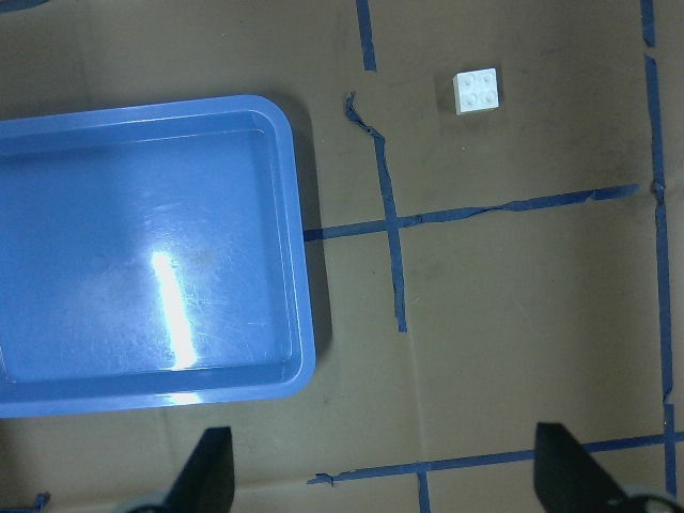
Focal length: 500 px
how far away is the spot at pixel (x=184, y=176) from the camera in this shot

Around 450mm.

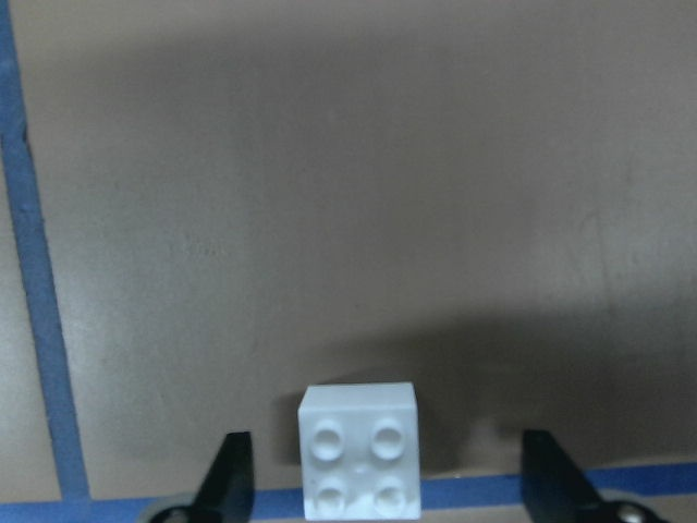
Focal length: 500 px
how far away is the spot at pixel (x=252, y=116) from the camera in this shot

Around 154mm.

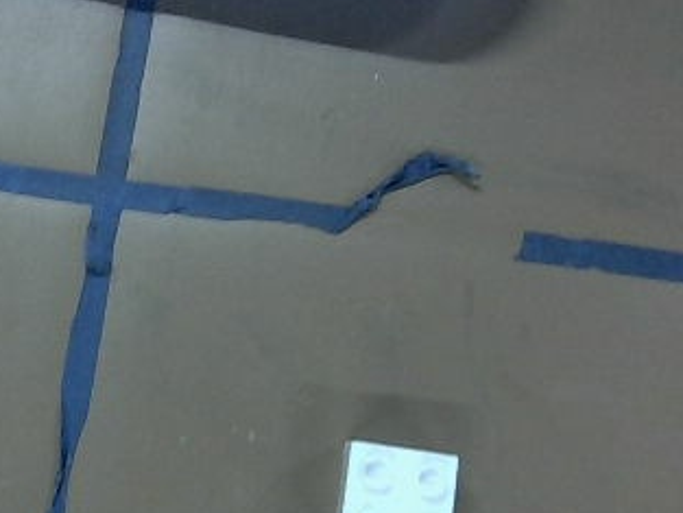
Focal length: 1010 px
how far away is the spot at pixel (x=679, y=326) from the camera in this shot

Around 337mm.

